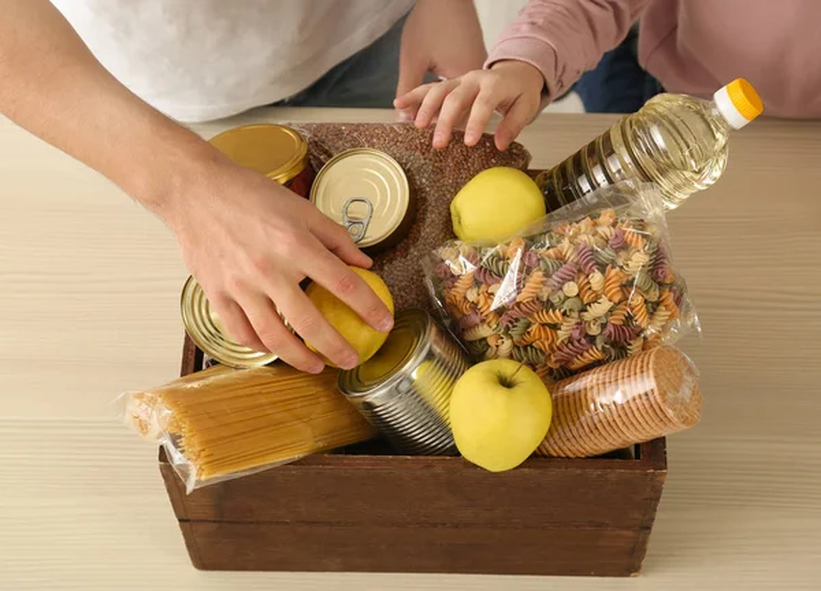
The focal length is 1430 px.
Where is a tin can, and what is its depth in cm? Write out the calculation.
Position in the image: (409, 386)
Edges: (407, 453), (413, 309)
Size in the image = √((413 - 407)² + (453 - 309)²) = 144 px
Physical size ≈ 10.5 cm
Depth = focal length × physical size / size in the image = 1430 × 10.5 / 144 = 104.3 cm
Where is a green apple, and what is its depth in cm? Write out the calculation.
Position in the image: (500, 413)
Edges: (487, 469), (511, 360)
Size in the image = √((511 - 487)² + (469 - 360)²) = 112 px
Physical size ≈ 7.8 cm
Depth = focal length × physical size / size in the image = 1430 × 7.8 / 112 = 99.6 cm
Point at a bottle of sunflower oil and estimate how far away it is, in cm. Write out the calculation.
Position in the image: (660, 147)
Edges: (542, 190), (761, 106)
Size in the image = √((761 - 542)² + (190 - 106)²) = 235 px
Physical size ≈ 18.5 cm
Depth = focal length × physical size / size in the image = 1430 × 18.5 / 235 = 112.6 cm
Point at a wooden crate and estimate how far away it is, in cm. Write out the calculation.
Position in the image: (427, 515)
Edges: (177, 515), (653, 515)
Size in the image = 653 - 177 = 476 px
Physical size ≈ 35.9 cm
Depth = focal length × physical size / size in the image = 1430 × 35.9 / 476 = 107.9 cm
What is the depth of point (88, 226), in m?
1.33
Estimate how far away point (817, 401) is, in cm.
121.8
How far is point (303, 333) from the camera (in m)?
1.01
